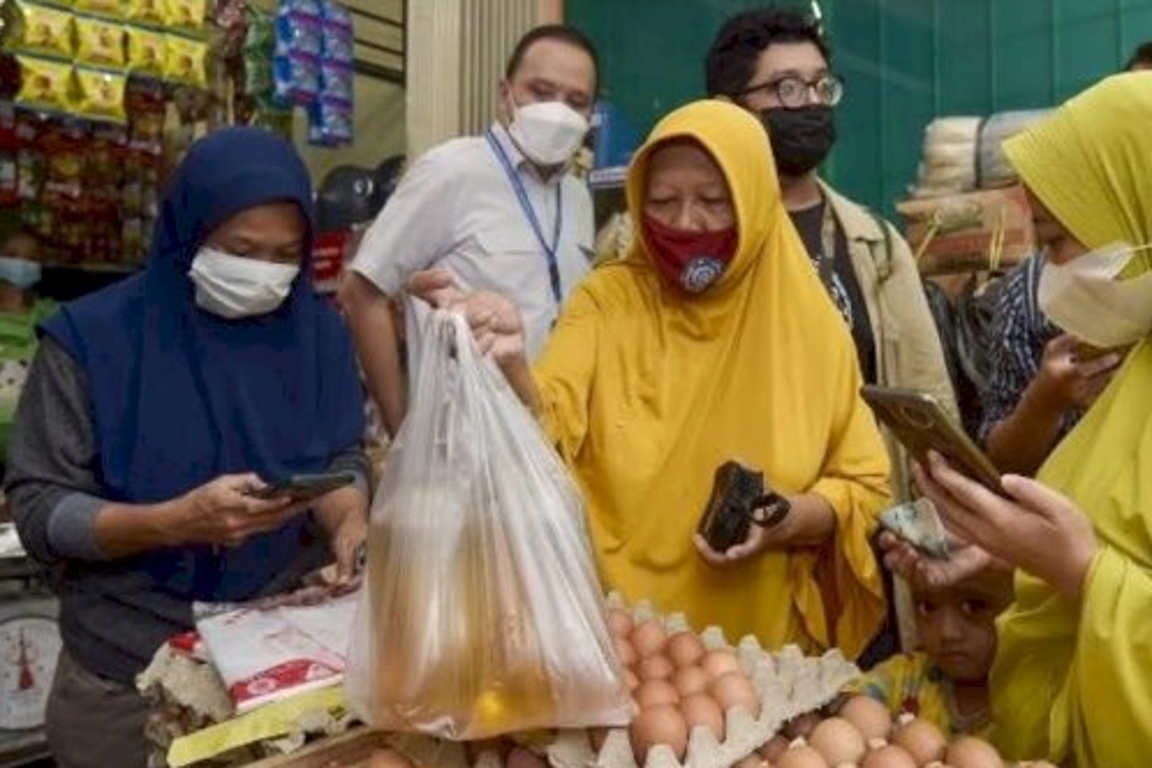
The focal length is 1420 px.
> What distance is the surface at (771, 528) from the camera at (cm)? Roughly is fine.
It's about 137 centimeters away.
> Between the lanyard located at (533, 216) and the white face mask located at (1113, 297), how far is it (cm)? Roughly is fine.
That's roughly 105 centimeters.
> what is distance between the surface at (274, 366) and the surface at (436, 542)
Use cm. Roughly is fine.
roughly 57 centimeters
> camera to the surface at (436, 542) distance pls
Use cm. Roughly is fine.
108 centimeters or so.
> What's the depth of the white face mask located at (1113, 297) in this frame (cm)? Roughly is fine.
Its depth is about 112 centimeters.
